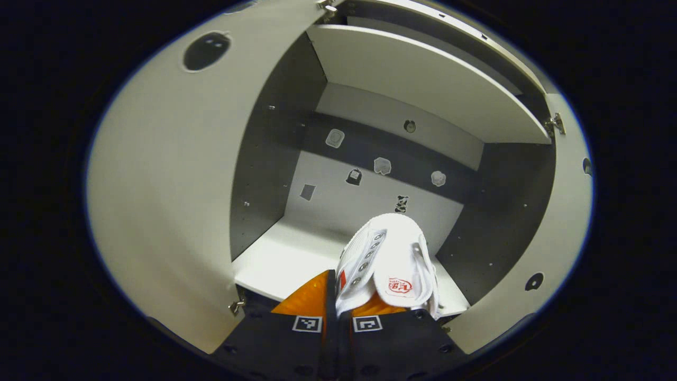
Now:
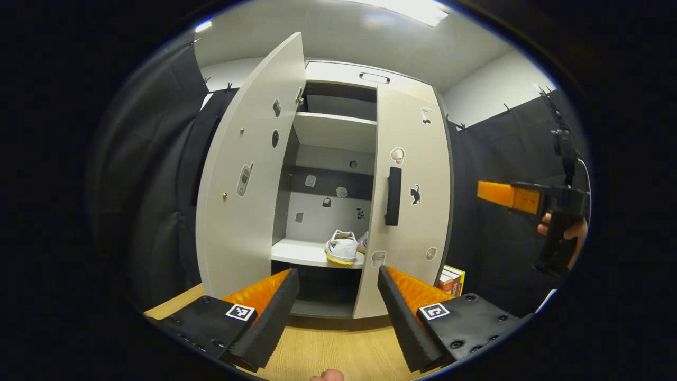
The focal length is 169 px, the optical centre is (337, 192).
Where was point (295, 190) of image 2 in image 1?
[307, 149]
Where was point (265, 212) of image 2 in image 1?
[200, 219]
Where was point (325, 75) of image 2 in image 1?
out of view
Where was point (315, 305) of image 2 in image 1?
hidden
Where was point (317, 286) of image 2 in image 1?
hidden
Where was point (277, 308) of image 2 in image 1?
on the gripper
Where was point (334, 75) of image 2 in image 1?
out of view
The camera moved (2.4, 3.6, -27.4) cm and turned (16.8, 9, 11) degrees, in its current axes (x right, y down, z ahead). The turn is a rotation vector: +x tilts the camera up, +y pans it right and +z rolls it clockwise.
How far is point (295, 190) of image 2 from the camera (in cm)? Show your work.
Match in image 1: (307, 149)
Lens distortion: too large to triangulate
Depth ≈ 69.5 cm
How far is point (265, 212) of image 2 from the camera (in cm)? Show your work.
Match in image 1: (200, 219)
Lens distortion: too large to triangulate
Depth ≈ 36.0 cm
